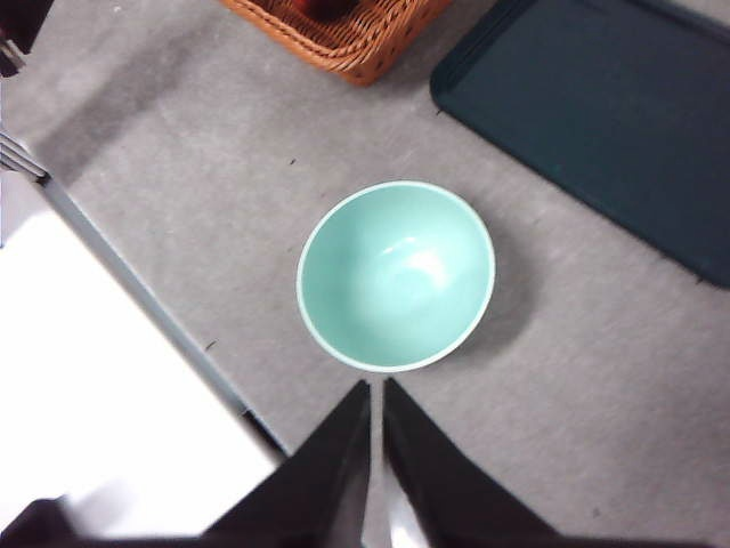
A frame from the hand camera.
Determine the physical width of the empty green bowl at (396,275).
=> 120 millimeters
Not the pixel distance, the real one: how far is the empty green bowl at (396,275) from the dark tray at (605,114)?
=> 186 millimeters
